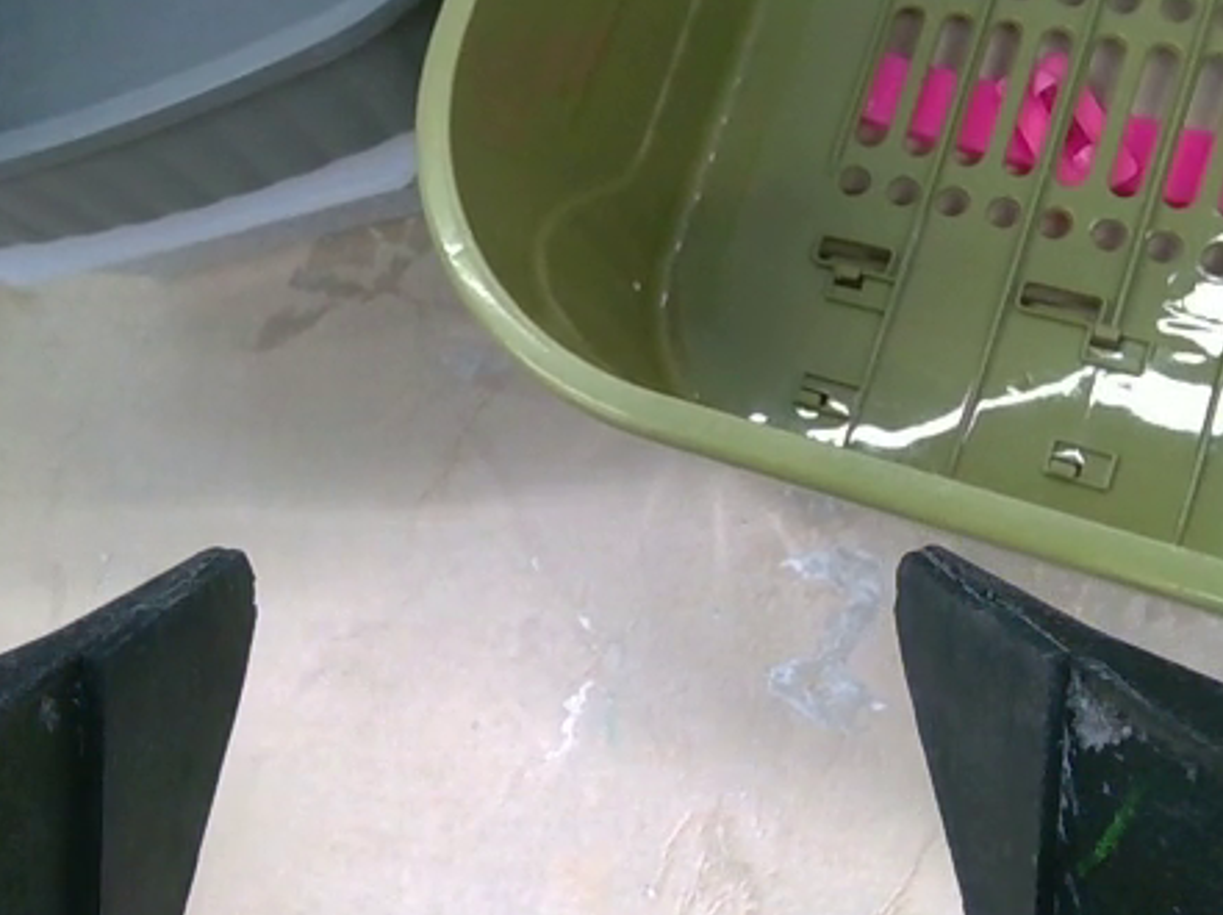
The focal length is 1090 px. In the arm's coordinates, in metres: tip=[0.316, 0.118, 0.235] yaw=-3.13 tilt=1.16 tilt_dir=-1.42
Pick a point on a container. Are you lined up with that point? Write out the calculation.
Container: at (29, 9)
Going straight down, the gripper lands at: (782, 657)
Offset right in the image ≈ -0.240 m
Offset up in the image ≈ 0.223 m
Image right, in the arm's axes = (cos(yaw), sin(yaw)) = (cos(-3.13), sin(-3.13)) = (-1.000, -0.012)
Image up, in the arm's axes = (-sin(yaw), cos(yaw)) = (0.012, -1.000)
Move = offset right × image right + offset up × image up = -0.240 × (-1.000, -0.012) + 0.223 × (0.012, -1.000) = (0.243, -0.220) m
New position = tip + move = (0.316, 0.118) + (0.243, -0.220) = (0.559, -0.102) m
Distance to move = √(0.243² + (-0.220)²) = 0.328 m
Lined up (within 0.02 m)? 0.328 ≥ 0.02, so no
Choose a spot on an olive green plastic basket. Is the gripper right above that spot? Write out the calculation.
Olive green plastic basket: at (947, 151)
Going straight down, the gripper lands at: (782, 657)
Offset right in the image ≈ 0.063 m
Offset up in the image ≈ 0.158 m
Image right, in the arm's axes = (cos(yaw), sin(yaw)) = (cos(-3.13), sin(-3.13)) = (-1.000, -0.012)
Image up, in the arm's axes = (-sin(yaw), cos(yaw)) = (0.012, -1.000)
Move = offset right × image right + offset up × image up = 0.063 × (-1.000, -0.012) + 0.158 × (0.012, -1.000) = (-0.061, -0.159) m
New position = tip + move = (0.316, 0.118) + (-0.061, -0.159) = (0.255, -0.041) m
Distance to move = √((-0.061)² + (-0.159)²) = 0.170 m
Lined up (within 0.02 m)? 0.170 ≥ 0.02, so no
